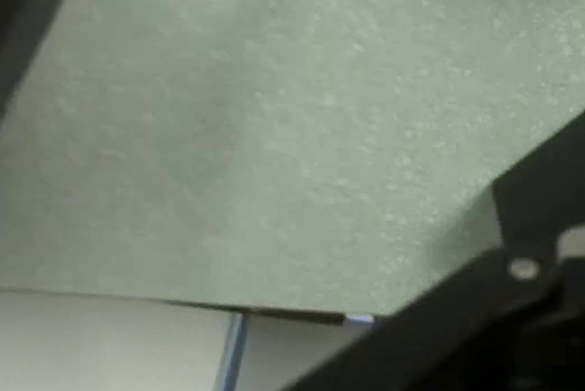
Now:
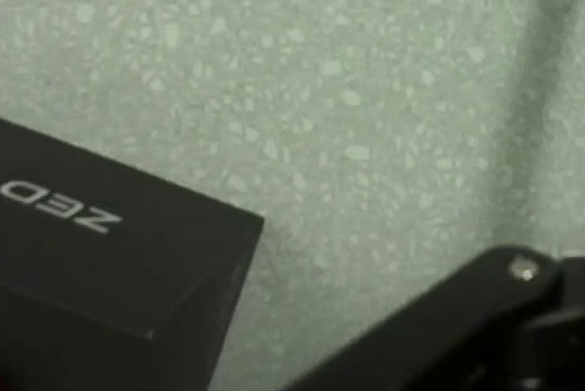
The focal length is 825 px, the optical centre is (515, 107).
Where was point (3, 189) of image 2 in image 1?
out of view
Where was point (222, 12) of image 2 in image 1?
out of view
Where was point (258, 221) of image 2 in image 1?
out of view
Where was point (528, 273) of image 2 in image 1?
on the gripper
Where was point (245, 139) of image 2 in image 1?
out of view
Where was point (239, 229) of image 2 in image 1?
out of view
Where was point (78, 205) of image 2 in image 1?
out of view
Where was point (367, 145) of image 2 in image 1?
out of view
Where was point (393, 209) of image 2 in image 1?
out of view
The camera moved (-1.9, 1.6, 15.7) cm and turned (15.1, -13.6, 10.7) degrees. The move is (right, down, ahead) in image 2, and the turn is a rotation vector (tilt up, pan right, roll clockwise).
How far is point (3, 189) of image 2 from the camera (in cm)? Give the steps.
Match in image 1: out of view, so can't triangulate
Estimated depth ≈ 21.2 cm
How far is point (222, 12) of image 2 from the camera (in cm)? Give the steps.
Match in image 1: out of view, so can't triangulate
Estimated depth ≈ 24.1 cm
